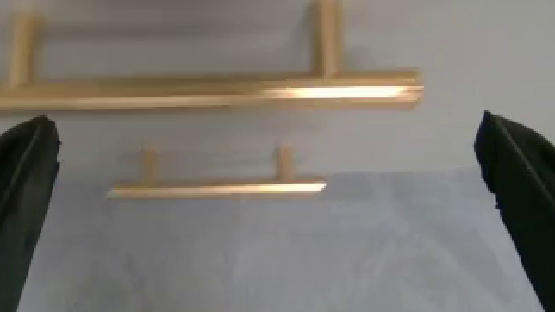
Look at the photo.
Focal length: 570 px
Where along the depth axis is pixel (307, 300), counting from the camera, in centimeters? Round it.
58 centimeters or so.
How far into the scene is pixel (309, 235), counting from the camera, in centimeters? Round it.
About 59 centimeters.
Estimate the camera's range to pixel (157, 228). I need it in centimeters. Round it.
59 centimeters or so.
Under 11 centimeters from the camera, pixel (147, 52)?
no
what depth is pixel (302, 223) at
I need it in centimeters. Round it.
The depth is 59 centimeters.
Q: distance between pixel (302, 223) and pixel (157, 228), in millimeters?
Roughly 153 millimeters.
